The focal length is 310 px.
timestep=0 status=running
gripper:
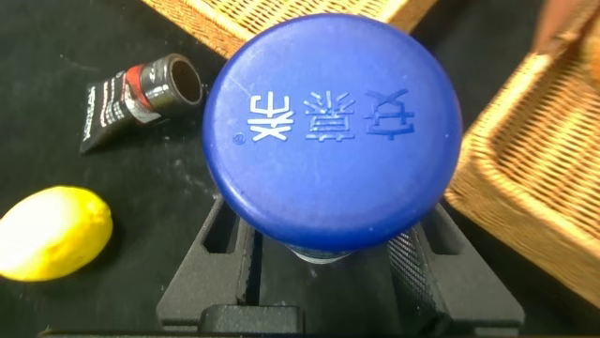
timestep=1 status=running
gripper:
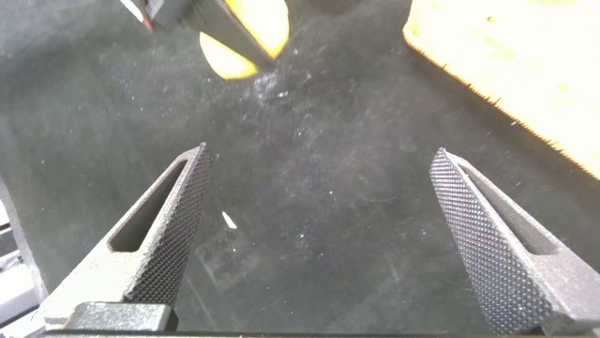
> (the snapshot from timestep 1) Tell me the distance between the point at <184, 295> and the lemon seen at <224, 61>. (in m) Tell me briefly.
Just about 0.214 m.
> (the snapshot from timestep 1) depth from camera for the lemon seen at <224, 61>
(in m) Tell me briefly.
About 0.251 m.
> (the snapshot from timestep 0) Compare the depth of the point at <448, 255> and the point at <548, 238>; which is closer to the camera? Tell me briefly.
The point at <448, 255> is closer to the camera.
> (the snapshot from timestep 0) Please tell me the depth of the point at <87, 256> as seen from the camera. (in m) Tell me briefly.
About 0.234 m from the camera.
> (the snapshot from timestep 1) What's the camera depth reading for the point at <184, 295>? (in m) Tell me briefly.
Looks like 0.283 m.
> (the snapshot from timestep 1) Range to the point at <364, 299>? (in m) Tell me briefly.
0.255 m, roughly.
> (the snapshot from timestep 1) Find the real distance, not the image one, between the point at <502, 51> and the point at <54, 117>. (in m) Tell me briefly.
That's roughly 0.503 m.
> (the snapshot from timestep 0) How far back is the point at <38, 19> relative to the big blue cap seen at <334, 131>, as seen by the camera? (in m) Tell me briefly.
0.284 m, approximately.
